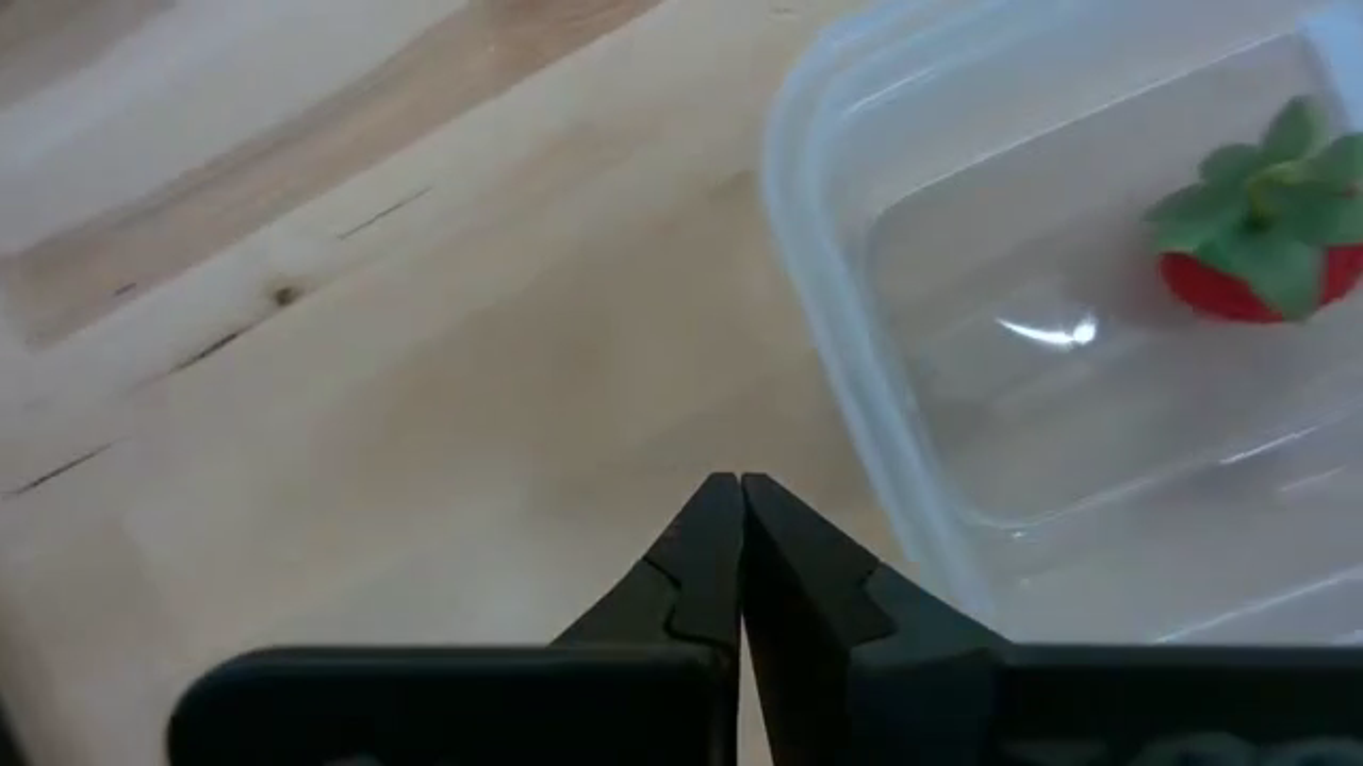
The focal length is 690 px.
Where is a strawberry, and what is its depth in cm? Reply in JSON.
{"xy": [1261, 226], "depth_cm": 13.6}
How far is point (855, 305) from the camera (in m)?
0.158
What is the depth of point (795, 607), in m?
0.072
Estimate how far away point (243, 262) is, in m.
0.167
